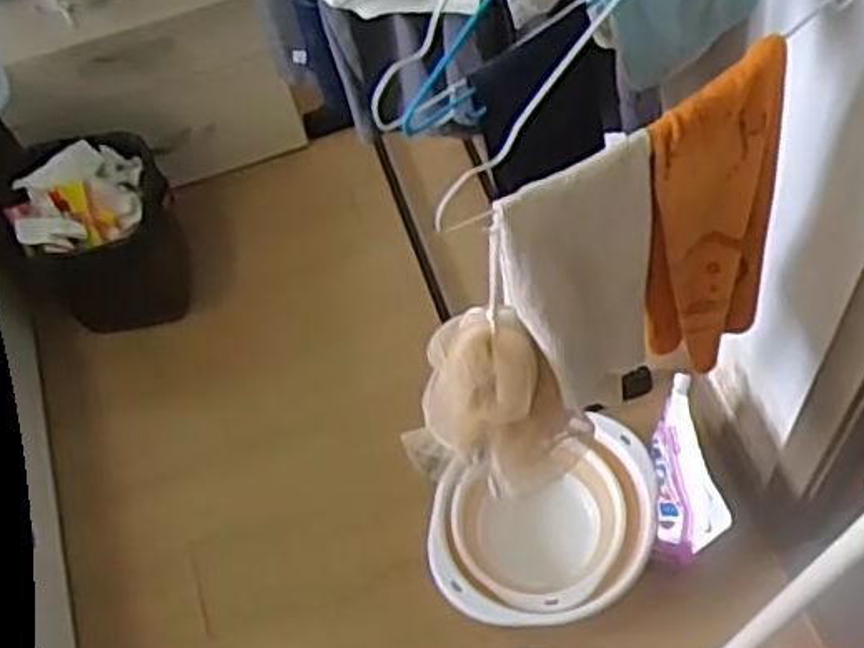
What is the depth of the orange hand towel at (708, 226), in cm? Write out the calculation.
Edge pixels: (725, 68), (697, 375)
Real span ≈ 27.3 cm
Apparent span = √((725 − 697)² + (375 − 68)²) = 308 px
Focal length ≈ 970 px
Depth = focal length × real span / apparent span = 970 × 27.3 / 308 = 86.0 cm
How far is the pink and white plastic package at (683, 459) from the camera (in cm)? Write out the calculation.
Edge pixels: (680, 373), (690, 561)
Real span ≈ 25.1 cm
Apparent span = √((690 − 680)² + (561 − 373)²) = 188 px
Depth = focal length × real span / apparent span = 970 × 25.1 / 188 = 129.5 cm
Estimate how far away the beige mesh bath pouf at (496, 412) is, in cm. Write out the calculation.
Edge pixels: (499, 307), (499, 493)
Real span ≈ 16.4 cm
Apparent span = 493 − 307 = 186 px
Depth = focal length × real span / apparent span = 970 × 16.4 / 186 = 85.5 cm
